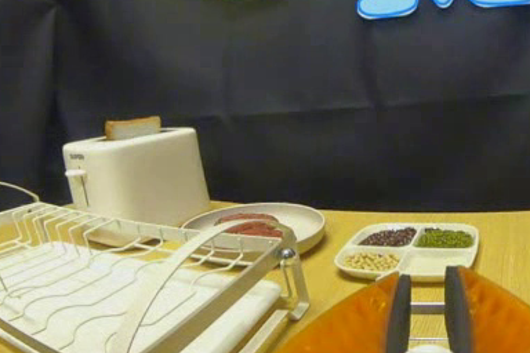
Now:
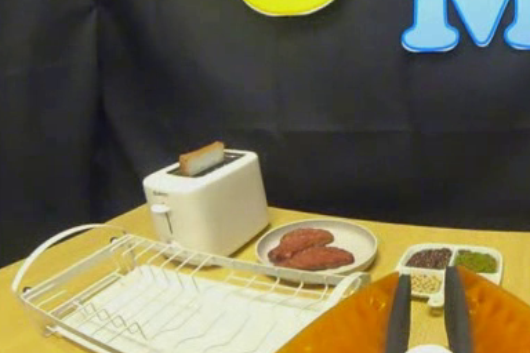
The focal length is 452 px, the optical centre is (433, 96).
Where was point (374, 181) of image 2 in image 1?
[334, 168]
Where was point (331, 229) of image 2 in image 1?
[277, 212]
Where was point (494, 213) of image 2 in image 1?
[473, 193]
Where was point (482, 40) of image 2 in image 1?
[444, 1]
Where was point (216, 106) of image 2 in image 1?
[165, 94]
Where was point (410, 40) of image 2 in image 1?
[366, 7]
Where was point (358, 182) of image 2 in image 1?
[316, 170]
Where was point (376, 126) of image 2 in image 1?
[333, 103]
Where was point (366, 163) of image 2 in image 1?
[324, 147]
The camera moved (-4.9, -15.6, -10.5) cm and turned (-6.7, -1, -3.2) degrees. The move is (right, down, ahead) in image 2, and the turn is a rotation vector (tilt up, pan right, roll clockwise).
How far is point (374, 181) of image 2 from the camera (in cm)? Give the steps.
Match in image 1: (334, 168)
Lens distortion: too large to triangulate
Estimated depth ≈ 91.6 cm
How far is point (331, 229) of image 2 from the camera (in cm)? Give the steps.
Match in image 1: (277, 212)
Lens distortion: too large to triangulate
Estimated depth ≈ 75.6 cm
